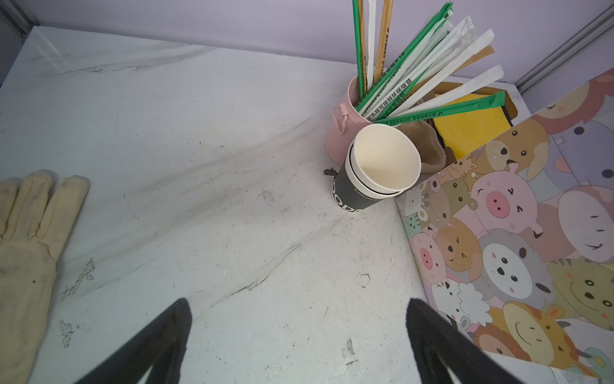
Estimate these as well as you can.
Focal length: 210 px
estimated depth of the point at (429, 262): 32 centimeters
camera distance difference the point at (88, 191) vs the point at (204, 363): 5 centimeters
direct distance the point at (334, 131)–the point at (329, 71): 20 centimeters
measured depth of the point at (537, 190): 19 centimeters
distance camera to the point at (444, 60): 27 centimeters
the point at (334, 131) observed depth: 36 centimeters
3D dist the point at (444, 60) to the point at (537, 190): 18 centimeters
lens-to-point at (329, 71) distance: 48 centimeters
